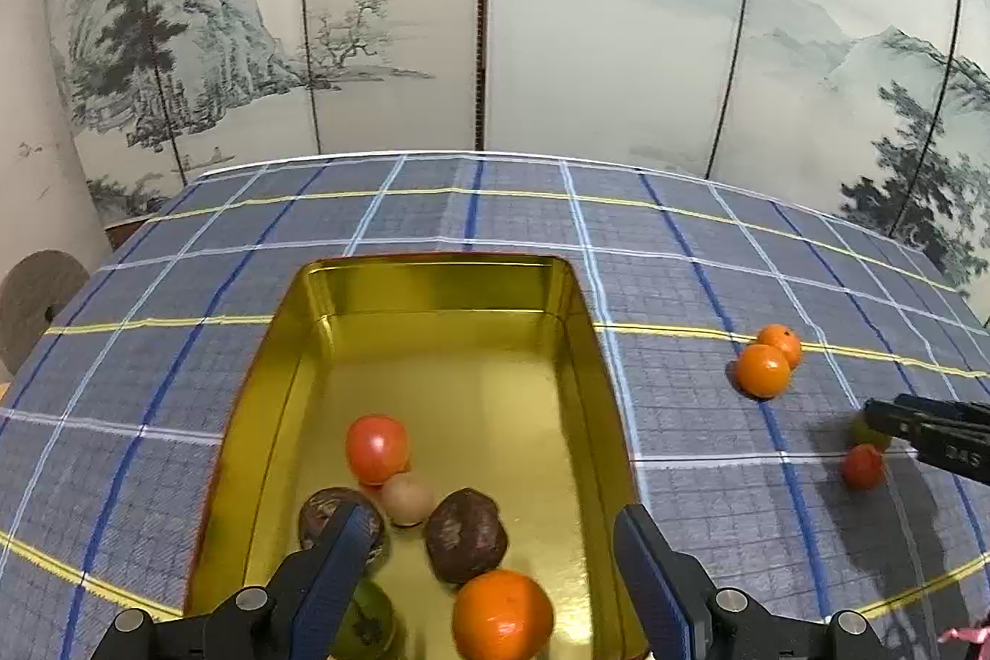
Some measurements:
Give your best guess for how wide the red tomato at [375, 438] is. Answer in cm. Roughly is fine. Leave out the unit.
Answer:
3
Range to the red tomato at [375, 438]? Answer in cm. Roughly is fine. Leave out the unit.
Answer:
20
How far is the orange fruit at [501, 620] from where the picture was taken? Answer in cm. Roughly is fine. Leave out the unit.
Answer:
15
